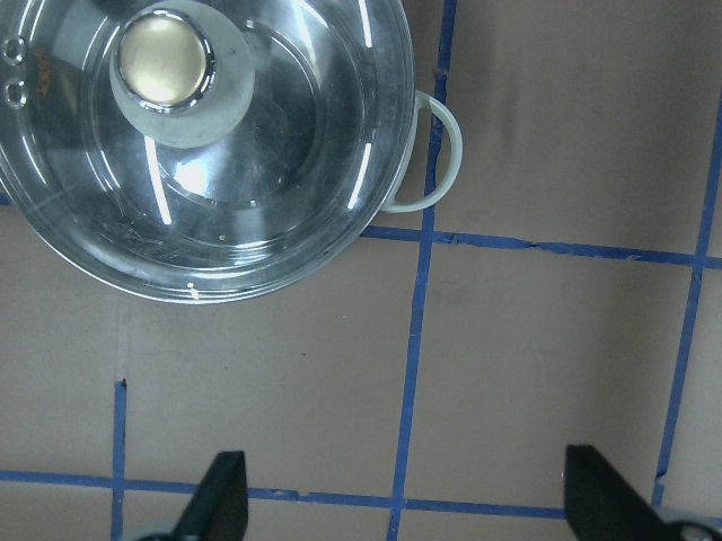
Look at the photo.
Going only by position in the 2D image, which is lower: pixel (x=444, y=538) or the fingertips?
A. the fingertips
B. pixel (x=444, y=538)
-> B. pixel (x=444, y=538)
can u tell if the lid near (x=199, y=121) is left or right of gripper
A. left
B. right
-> A. left
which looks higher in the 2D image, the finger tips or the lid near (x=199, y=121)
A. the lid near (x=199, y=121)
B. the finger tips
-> A. the lid near (x=199, y=121)
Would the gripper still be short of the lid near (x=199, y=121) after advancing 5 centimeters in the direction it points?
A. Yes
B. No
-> A. Yes
